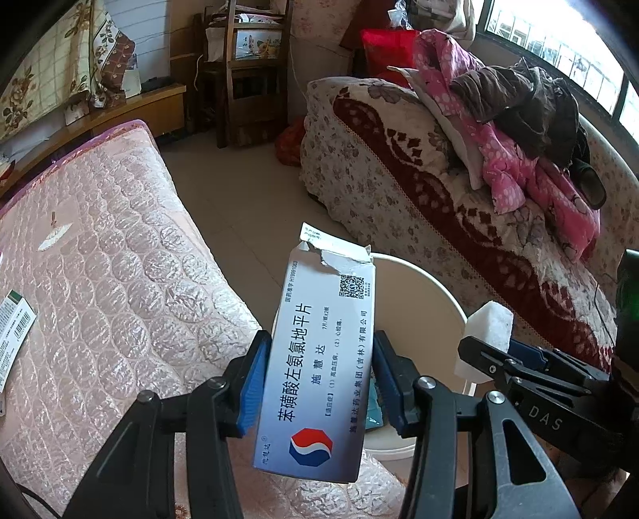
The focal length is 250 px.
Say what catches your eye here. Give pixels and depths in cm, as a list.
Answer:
- cream round bin (439, 288): 32.2 cm
- torn white-and-blue medicine box (320, 319): 10.9 cm
- foam block (489, 331): 14.6 cm

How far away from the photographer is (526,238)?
38.6 centimetres

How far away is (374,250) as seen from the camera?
796 mm

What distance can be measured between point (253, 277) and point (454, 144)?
2.193 ft

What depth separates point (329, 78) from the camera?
0.601m

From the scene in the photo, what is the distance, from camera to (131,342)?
5.37 inches

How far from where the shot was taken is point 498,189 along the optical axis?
391 mm

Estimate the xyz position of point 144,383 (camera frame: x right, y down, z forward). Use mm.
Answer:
(-118, 74, 122)

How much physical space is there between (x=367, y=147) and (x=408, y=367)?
24.69 inches

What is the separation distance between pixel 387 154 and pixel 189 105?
1389 millimetres

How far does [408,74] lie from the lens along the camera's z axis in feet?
1.498

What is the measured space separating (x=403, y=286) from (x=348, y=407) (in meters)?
0.293

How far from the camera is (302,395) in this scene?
91 millimetres

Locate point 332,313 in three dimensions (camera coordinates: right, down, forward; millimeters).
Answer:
(6, 18, 111)

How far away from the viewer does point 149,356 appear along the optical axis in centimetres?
13.5

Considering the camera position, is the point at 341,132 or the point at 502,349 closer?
the point at 502,349

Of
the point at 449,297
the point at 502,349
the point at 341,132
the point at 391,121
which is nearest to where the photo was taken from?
the point at 502,349

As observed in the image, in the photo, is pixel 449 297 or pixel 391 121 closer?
pixel 449 297
